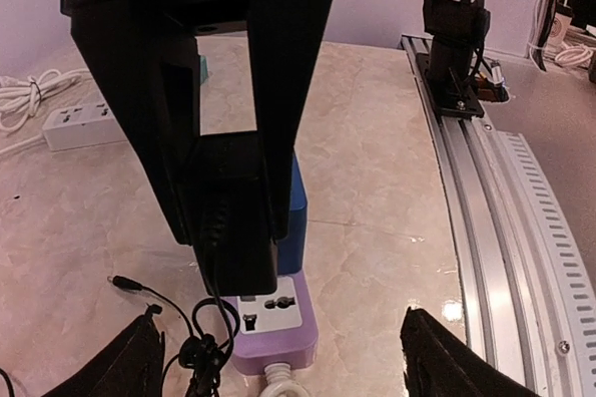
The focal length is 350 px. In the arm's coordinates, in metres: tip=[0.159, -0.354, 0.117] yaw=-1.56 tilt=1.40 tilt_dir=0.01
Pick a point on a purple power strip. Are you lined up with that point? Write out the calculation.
Purple power strip: at (269, 327)
Where the gripper would land if lowered vertically: below the image
Error right in the image ≈ -0.007 m
Error up in the image ≈ 0.042 m
Image right, in the arm's axes = (cos(yaw), sin(yaw)) = (cos(-1.56), sin(-1.56)) = (0.011, -1.000)
Image up, in the arm's axes = (-sin(yaw), cos(yaw)) = (1.000, 0.011)
Move = error right · image right + error up · image up = -0.007 · (0.011, -1.000) + 0.042 · (1.000, 0.011) = (0.042, 0.007) m
Target = tip + move = (0.159, -0.354) + (0.042, 0.007) = (0.201, -0.347) m
Length of the move = √(0.042² + 0.007²) = 0.043 m
Lined up (within 0.02 m)? 0.043 ≥ 0.02, so no
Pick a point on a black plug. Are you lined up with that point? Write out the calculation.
Black plug: at (239, 216)
Where the gripper would land if lowered vertically: below the image
Error right in the image ≈ -0.011 m
Error up in the image ≈ 0.025 m
Image right, in the arm's axes = (cos(yaw), sin(yaw)) = (cos(-1.56), sin(-1.56)) = (0.011, -1.000)
Image up, in the arm's axes = (-sin(yaw), cos(yaw)) = (1.000, 0.011)
Move = error right · image right + error up · image up = -0.011 · (0.011, -1.000) + 0.025 · (1.000, 0.011) = (0.025, 0.011) m
Target = tip + move = (0.159, -0.354) + (0.025, 0.011) = (0.184, -0.343) m
Length of the move = √(0.025² + 0.011²) = 0.027 m
Lined up (within 0.02 m)? 0.027 ≥ 0.02, so no
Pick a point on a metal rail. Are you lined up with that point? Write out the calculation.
Metal rail: at (496, 216)
Where the gripper would land if lowered vertically: below the image
Error right in the image ≈ 0.192 m
Error up in the image ≈ 0.139 m
Image right, in the arm's axes = (cos(yaw), sin(yaw)) = (cos(-1.56), sin(-1.56)) = (0.011, -1.000)
Image up, in the arm's axes = (-sin(yaw), cos(yaw)) = (1.000, 0.011)
Move = error right · image right + error up · image up = 0.192 · (0.011, -1.000) + 0.139 · (1.000, 0.011) = (0.141, -0.190) m
Target = tip + move = (0.159, -0.354) + (0.141, -0.190) = (0.300, -0.544) m
Length of the move = √(0.141² + (-0.190)²) = 0.237 m
Lined up (within 0.02 m)? 0.237 ≥ 0.02, so no
